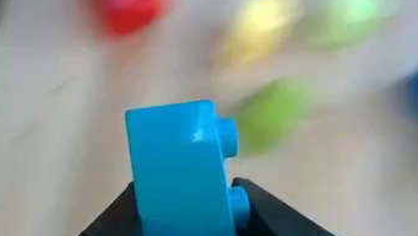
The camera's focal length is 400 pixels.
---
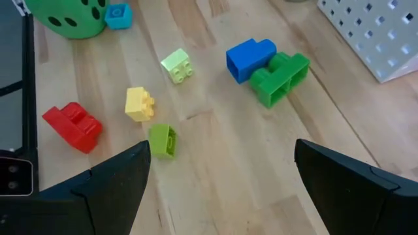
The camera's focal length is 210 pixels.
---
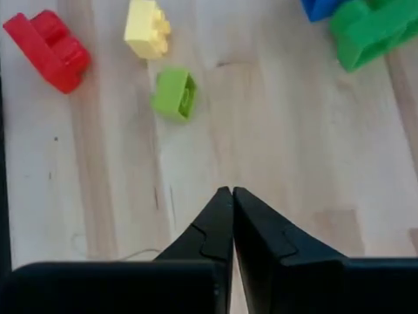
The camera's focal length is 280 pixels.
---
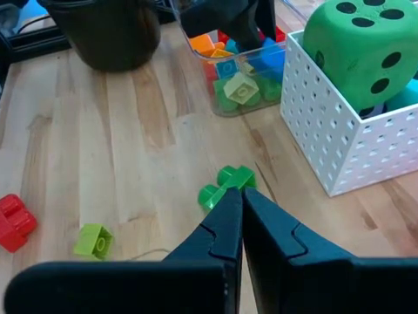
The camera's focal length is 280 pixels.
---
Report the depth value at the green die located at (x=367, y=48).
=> ~21.5 cm
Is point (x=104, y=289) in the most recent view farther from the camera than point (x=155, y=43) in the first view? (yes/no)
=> No
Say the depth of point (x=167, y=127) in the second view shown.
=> ~22.8 cm
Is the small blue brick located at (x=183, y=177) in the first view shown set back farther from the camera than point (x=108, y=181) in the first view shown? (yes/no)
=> No
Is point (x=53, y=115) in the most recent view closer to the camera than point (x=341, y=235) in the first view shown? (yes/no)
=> No
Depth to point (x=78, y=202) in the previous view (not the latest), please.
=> ~23.2 cm
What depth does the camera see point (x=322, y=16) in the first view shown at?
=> ~27.2 cm
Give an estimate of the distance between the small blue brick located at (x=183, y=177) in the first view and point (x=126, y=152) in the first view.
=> ~13.2 cm
